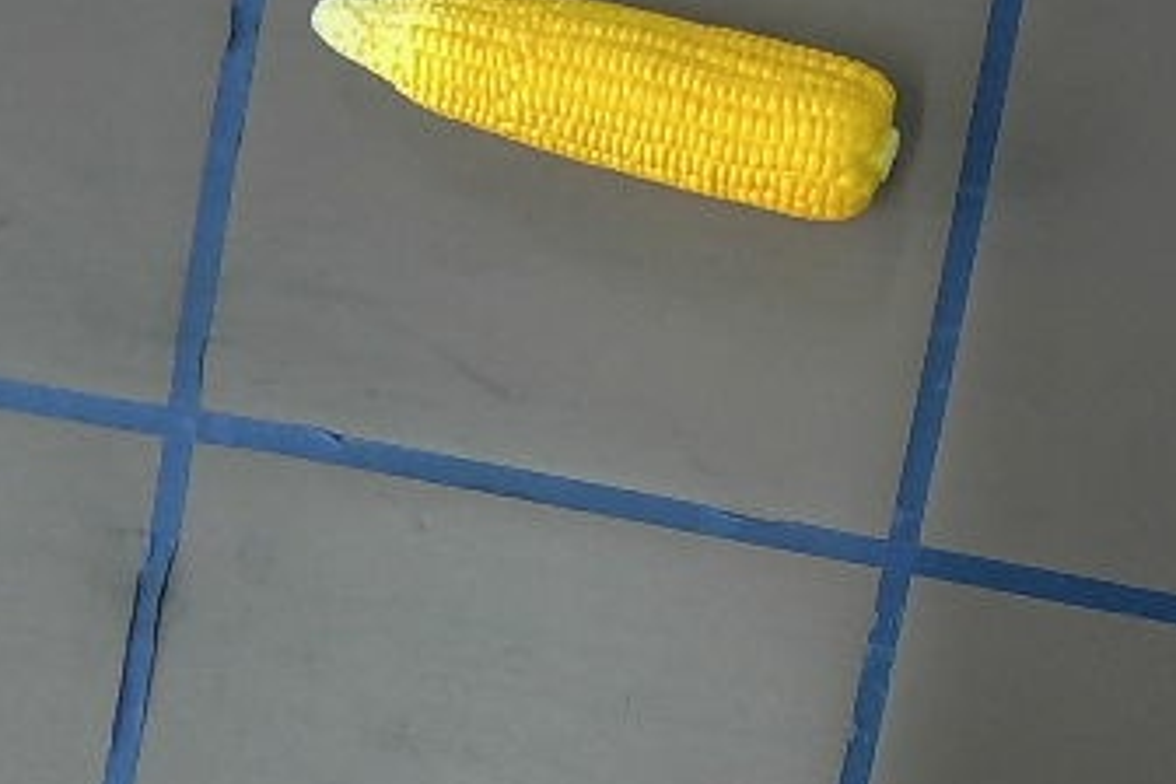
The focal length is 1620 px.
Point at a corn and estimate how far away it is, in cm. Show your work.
Position in the image: (715, 110)
Edges: (317, 11), (894, 155)
Size in the image = √((894 − 317)² + (155 − 11)²) = 595 px
Actual size ≈ 18.4 cm
Distance from the camera = focal length × actual size ÷ size in the image = 1620 × 18.4 ÷ 595 = 50.1 cm
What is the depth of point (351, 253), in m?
0.528
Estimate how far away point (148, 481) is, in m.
0.533
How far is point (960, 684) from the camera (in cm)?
53.6
